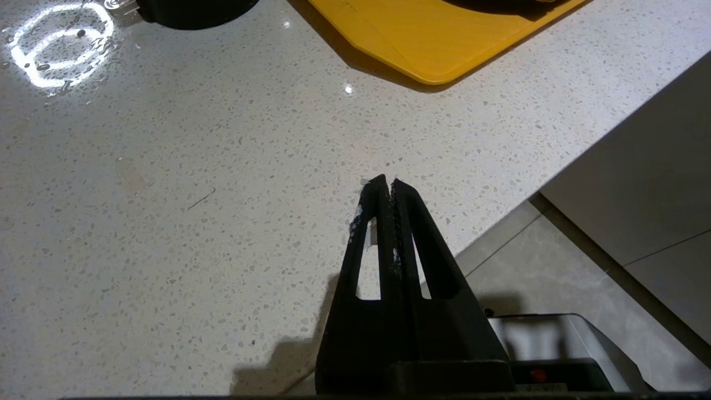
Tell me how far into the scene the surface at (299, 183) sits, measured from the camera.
Roughly 11.3 inches from the viewpoint.

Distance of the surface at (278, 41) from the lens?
Looks like 13.9 inches.

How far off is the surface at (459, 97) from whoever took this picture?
Around 12.6 inches.

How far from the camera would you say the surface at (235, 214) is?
10.9 inches or so.

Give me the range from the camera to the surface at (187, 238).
Approximately 10.6 inches.

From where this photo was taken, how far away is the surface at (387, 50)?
It's 12.3 inches away.

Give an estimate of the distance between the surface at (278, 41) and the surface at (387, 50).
Somewhere around 4.5 inches.

